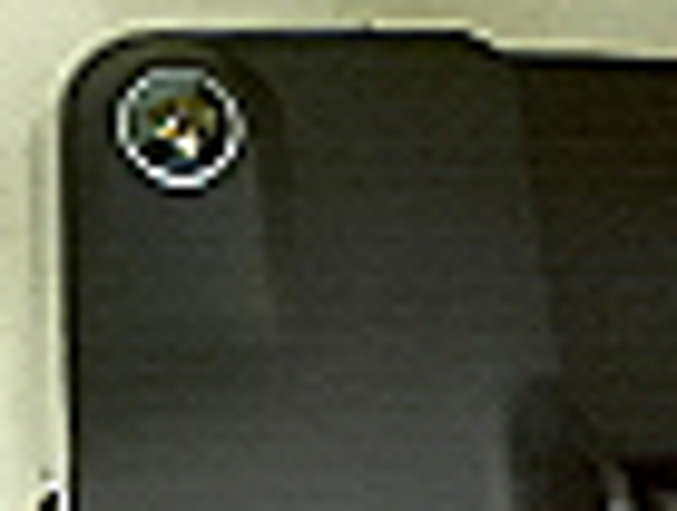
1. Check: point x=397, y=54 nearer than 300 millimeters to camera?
No
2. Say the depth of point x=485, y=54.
It's about 457 millimeters away.
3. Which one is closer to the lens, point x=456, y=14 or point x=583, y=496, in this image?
Point x=583, y=496 is closer.
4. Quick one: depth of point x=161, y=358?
Roughly 402 millimeters from the viewpoint.
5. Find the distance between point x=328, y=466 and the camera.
Around 398 millimeters.
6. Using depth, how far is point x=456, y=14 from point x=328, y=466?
Roughly 506 millimeters in a straight line.
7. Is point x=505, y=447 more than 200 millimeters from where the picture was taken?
Yes
